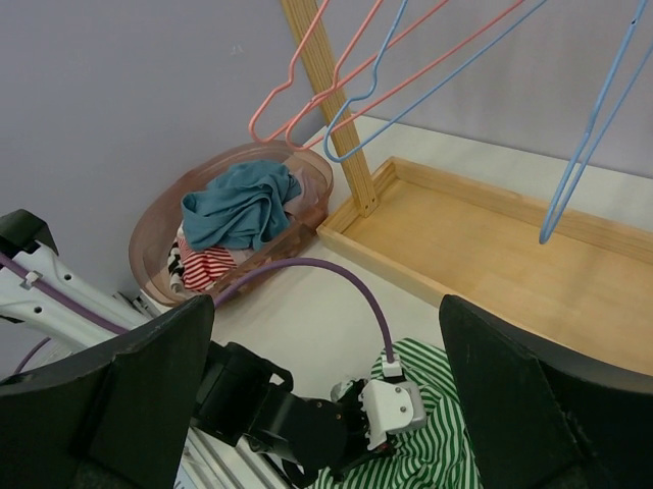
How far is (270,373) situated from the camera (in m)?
0.414

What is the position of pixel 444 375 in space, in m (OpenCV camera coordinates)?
(0.149, 0.166, 0.521)

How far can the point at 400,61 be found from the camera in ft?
2.827

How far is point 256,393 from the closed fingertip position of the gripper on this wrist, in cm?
27.9

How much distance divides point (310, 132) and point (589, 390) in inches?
44.07

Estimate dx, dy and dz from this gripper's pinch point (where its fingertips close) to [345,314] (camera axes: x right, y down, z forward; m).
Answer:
(0.027, 0.092, 0.533)

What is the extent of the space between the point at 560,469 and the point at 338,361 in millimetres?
574

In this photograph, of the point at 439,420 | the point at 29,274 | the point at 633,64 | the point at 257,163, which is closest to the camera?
the point at 29,274

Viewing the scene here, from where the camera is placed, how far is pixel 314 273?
76.2 cm

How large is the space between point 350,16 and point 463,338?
0.915m

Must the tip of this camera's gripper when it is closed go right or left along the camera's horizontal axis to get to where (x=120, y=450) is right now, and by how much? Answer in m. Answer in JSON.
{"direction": "left", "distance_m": 0.042}

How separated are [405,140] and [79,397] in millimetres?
949

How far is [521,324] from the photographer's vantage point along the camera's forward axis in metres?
0.572

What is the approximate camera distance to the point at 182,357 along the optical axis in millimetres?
116

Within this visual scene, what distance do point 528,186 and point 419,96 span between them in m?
0.321

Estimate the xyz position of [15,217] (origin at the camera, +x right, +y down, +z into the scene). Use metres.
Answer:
(-0.281, -0.028, 0.353)

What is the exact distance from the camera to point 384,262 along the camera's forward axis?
0.663 metres

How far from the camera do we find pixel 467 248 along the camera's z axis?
0.687 meters

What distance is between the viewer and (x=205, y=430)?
0.362 m

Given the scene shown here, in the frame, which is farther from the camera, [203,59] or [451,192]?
[203,59]

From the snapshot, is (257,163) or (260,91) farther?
(260,91)

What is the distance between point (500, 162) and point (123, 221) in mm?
797

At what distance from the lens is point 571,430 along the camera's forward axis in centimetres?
6.8

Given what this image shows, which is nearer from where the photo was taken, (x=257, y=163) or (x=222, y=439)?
(x=222, y=439)

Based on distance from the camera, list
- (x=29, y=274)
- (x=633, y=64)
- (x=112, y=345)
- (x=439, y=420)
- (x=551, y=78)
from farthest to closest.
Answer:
(x=551, y=78) > (x=633, y=64) > (x=439, y=420) > (x=29, y=274) > (x=112, y=345)

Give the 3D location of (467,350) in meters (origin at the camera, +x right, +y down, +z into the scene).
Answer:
(0.041, 0.030, 0.118)

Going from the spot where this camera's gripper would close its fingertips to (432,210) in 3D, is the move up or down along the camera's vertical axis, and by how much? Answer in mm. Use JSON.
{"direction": "up", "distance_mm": 94}
